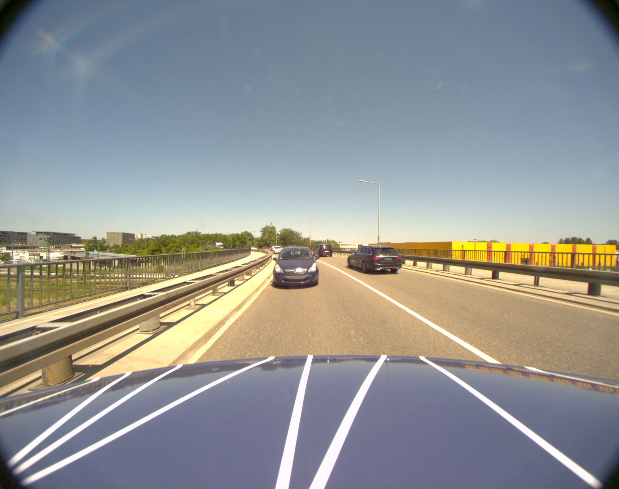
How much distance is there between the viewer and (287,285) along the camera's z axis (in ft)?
24.2

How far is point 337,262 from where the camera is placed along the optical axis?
19217 millimetres

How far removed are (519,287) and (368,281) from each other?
4.78 metres

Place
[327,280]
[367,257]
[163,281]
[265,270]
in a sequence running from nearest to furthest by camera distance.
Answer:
[163,281] < [327,280] < [367,257] < [265,270]

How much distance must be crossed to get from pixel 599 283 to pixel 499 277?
9.60ft

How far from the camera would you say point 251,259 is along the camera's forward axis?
21.9m

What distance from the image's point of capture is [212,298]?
610 centimetres

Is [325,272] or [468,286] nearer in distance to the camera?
[468,286]

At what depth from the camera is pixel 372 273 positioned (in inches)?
408

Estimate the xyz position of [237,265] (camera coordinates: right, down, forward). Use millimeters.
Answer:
(-5402, 1348, 16010)

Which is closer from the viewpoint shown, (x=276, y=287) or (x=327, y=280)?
(x=276, y=287)

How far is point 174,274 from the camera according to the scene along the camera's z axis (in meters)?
8.82

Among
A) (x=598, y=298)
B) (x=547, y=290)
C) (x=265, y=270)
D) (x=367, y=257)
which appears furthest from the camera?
(x=265, y=270)

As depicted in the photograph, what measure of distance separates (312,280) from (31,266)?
404 feet

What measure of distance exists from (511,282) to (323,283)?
6.89 m

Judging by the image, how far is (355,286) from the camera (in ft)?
26.9

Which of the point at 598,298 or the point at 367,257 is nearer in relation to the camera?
the point at 598,298

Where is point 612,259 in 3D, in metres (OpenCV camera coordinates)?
(9.63, 0.40, 6.94)

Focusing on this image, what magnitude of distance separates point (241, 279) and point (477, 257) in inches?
487

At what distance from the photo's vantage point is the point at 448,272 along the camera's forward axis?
34.4 feet

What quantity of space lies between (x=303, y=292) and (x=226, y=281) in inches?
103

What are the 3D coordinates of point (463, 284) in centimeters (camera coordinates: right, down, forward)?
(573, 141, 814)

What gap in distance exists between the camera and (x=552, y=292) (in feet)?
20.3
